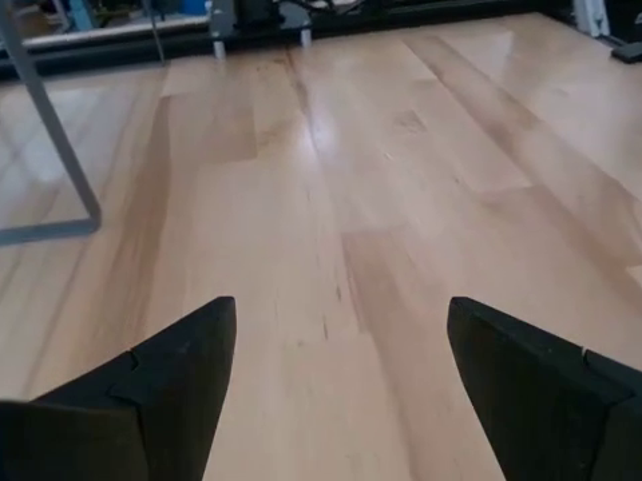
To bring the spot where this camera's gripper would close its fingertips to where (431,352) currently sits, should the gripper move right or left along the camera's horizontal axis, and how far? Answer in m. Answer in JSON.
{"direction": "right", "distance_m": 0.044}

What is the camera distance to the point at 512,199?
0.917 feet

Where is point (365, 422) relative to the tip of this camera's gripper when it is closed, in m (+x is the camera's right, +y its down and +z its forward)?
(0.012, 0.054, 0.066)

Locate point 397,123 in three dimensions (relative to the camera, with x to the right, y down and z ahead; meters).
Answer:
(0.064, -0.098, 0.365)

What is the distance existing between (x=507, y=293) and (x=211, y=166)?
227 millimetres

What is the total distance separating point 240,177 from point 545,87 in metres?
0.290

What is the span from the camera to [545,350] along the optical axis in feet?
0.248

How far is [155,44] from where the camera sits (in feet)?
1.692

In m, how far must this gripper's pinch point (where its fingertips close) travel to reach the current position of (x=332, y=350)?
0.098

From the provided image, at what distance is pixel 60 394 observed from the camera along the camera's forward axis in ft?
0.195

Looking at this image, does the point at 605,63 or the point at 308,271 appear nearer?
the point at 308,271

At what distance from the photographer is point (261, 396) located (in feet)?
0.615

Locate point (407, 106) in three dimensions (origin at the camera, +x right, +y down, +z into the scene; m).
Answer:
(0.077, -0.120, 0.389)

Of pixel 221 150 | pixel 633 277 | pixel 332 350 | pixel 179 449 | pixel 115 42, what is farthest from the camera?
pixel 115 42

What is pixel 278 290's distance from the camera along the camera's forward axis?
0.233m

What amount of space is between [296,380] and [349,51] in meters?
0.422

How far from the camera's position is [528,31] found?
0.516 m

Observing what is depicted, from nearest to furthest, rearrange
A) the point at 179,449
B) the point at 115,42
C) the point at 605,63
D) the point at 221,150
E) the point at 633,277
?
1. the point at 179,449
2. the point at 633,277
3. the point at 221,150
4. the point at 605,63
5. the point at 115,42

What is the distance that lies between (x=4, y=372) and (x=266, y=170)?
20.3cm

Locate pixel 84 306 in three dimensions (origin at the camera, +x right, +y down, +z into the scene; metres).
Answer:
(-0.129, 0.036, 0.232)

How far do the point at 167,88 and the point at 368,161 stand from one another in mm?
261

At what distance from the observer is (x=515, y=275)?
23.1 cm

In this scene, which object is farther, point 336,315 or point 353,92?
point 353,92

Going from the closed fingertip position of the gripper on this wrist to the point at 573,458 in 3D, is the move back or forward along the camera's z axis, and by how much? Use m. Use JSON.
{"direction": "back", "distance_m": 0.044}

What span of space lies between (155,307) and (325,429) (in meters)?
0.113

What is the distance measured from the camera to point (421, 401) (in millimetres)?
182

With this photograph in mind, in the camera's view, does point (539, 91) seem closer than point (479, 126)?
No
